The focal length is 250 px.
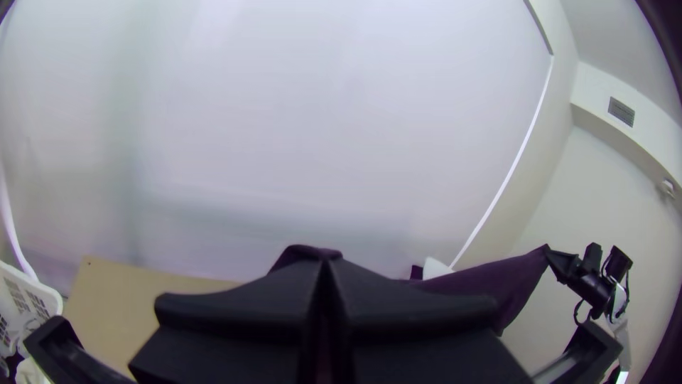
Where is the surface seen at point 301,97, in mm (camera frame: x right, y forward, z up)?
(-46, 475, 205)

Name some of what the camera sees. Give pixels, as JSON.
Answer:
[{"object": "shirt", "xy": [490, 284]}]

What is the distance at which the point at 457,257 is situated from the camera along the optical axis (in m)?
1.099

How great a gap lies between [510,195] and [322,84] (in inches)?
44.00

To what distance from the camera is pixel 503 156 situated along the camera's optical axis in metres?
0.831

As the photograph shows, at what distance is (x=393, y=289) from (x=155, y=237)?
0.652 m

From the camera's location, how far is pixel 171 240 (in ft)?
1.778

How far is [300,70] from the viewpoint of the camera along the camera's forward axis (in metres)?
0.442

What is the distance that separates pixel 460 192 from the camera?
0.831 m

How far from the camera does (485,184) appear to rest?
0.875 meters

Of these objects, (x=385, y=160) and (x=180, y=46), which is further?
(x=385, y=160)

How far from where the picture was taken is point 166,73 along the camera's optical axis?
0.347m

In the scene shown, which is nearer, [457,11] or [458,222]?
[457,11]

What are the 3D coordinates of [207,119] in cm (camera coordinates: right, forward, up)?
(-23.0, 43.1, 15.2)

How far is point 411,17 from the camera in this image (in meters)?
0.438

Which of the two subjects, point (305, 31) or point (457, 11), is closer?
point (305, 31)

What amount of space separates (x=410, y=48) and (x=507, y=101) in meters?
0.533

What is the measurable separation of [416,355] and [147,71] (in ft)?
1.722
